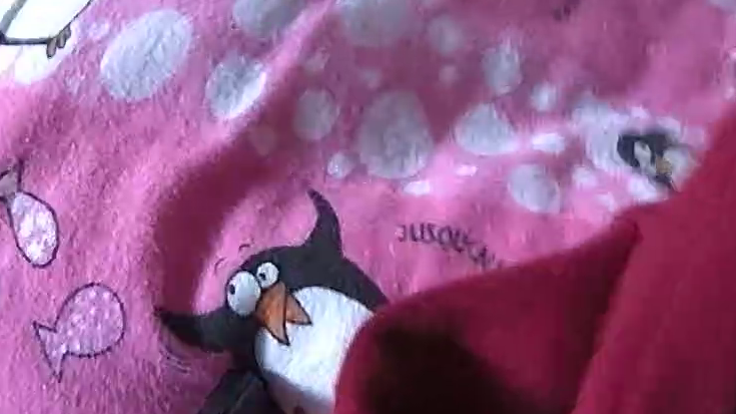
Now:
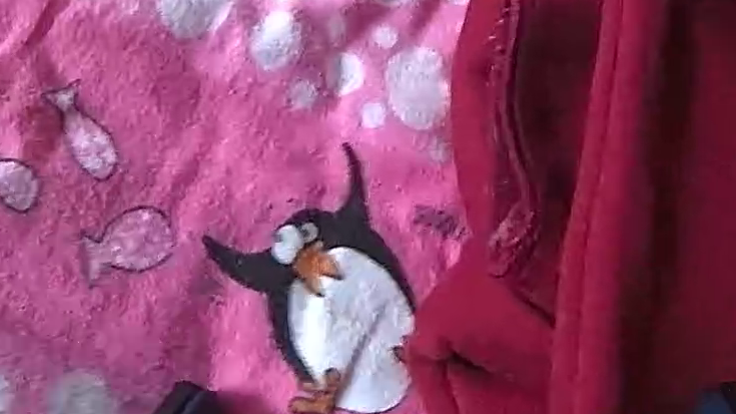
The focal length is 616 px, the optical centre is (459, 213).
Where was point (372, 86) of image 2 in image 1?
out of view
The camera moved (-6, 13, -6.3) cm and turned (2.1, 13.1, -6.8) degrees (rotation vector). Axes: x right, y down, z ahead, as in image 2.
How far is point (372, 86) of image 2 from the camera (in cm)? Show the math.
Same point in image 1: out of view, so can't triangulate
Depth by eye ≈ 14.4 cm
